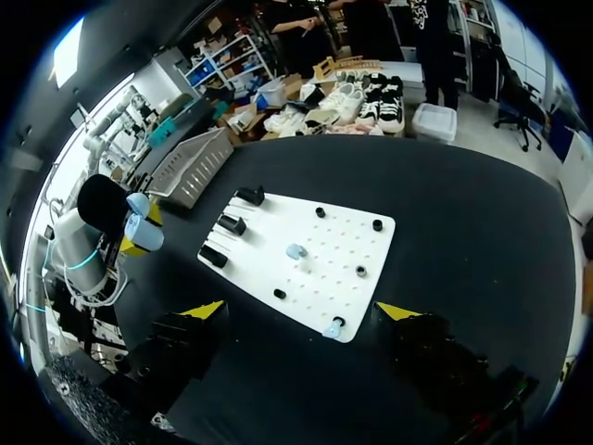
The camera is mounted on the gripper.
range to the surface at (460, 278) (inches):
6
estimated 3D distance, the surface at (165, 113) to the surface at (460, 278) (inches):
158
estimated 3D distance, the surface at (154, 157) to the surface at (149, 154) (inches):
25
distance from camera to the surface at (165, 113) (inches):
93
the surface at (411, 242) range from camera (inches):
8
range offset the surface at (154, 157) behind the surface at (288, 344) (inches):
42
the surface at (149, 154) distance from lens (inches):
65
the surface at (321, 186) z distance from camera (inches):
12
